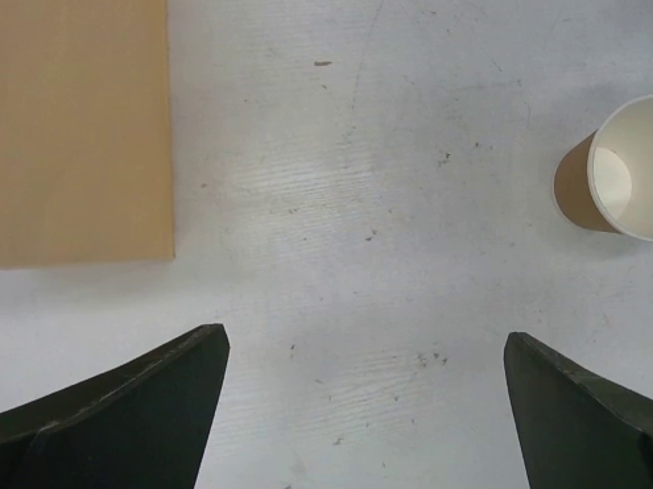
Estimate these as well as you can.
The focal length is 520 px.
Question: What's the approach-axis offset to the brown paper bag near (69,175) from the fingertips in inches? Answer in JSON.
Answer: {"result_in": 3.9}

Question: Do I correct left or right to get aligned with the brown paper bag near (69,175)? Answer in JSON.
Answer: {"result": "left"}

